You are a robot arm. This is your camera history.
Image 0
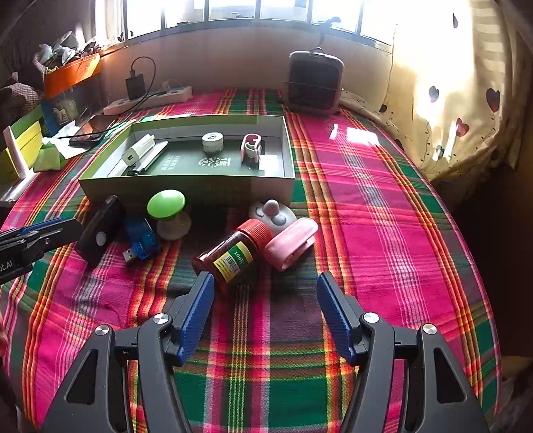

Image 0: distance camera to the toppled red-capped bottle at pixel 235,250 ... 13.8 centimetres
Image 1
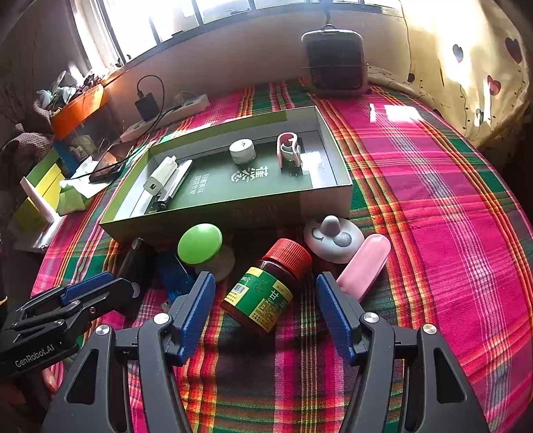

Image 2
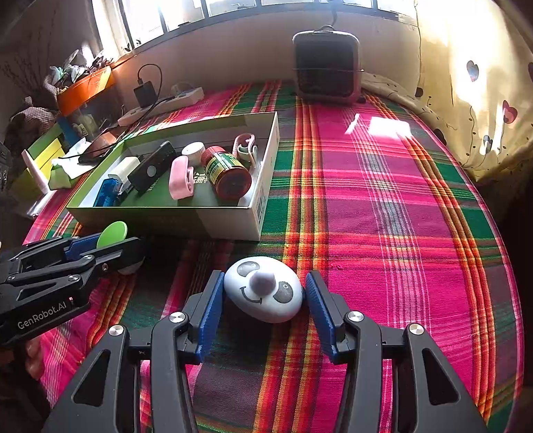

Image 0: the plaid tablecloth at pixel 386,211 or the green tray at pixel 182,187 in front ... the green tray
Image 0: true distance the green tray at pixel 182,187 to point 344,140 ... 27.3 centimetres
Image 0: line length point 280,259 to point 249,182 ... 7.5 centimetres
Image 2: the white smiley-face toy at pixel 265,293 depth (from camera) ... 10.1 centimetres
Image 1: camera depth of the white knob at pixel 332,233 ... 12.8 centimetres
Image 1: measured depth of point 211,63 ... 44.9 centimetres
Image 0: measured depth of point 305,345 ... 12.1 centimetres
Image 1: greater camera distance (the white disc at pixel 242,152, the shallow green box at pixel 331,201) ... the white disc
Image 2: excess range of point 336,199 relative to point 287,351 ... 6.9 centimetres
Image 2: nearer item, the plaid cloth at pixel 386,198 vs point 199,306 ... point 199,306
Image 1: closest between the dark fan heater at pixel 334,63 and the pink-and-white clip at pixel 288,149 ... the pink-and-white clip
